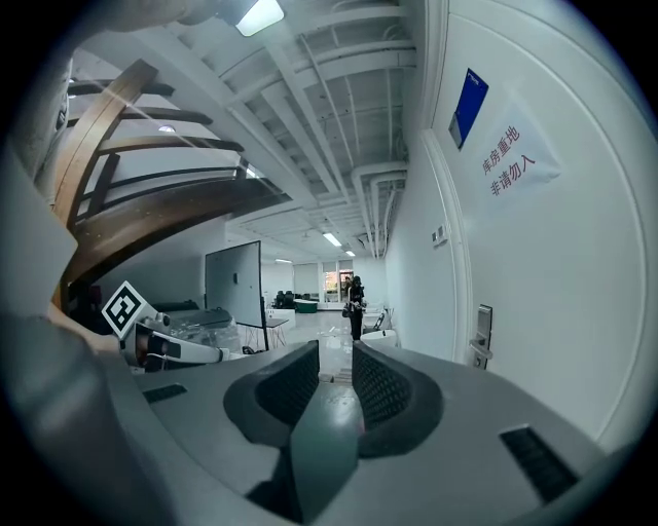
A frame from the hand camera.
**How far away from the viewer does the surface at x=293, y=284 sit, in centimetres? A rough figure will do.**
About 520 centimetres

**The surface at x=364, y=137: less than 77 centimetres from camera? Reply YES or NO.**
NO

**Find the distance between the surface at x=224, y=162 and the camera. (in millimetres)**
About 2177 millimetres

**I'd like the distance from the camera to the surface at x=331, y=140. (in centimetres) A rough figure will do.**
About 125 centimetres

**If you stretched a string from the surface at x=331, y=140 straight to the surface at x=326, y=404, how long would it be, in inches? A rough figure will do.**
About 106 inches

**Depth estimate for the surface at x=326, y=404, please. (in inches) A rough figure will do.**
About 53 inches

